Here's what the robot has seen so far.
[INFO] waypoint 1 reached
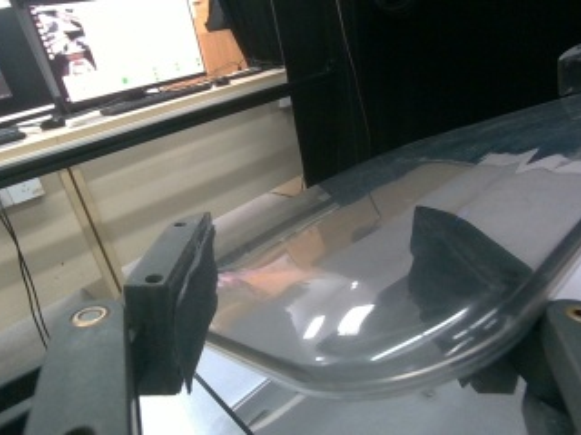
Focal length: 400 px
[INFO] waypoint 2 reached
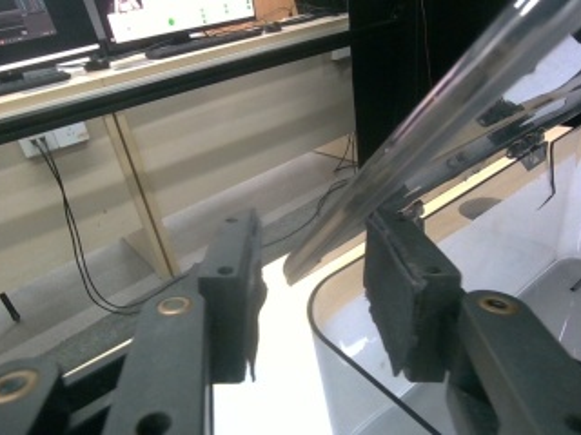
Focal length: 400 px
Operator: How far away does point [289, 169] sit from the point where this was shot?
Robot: 1.90 m
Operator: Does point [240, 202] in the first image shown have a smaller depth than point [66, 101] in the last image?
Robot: no
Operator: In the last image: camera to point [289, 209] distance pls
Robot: 1.85 m
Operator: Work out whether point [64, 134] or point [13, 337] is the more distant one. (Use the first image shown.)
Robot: point [13, 337]
